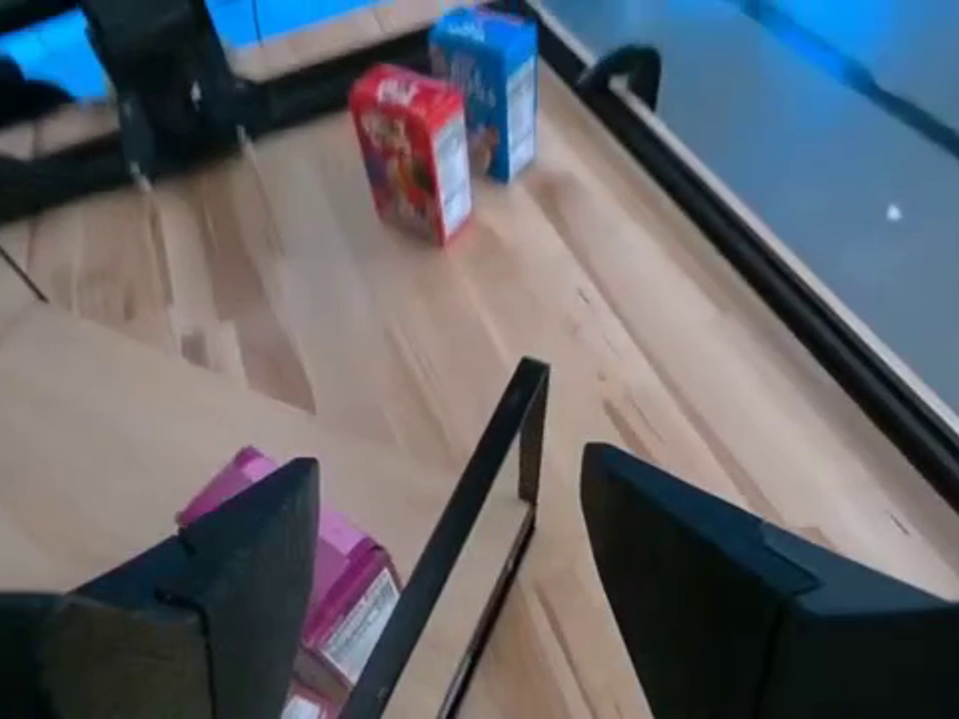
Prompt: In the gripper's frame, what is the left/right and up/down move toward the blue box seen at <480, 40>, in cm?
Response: 5.3 to the right, then 10.8 up

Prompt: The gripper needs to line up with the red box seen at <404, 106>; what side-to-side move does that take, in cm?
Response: 0.3 to the left

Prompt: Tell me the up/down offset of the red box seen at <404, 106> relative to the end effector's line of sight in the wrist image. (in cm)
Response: 6.2 up

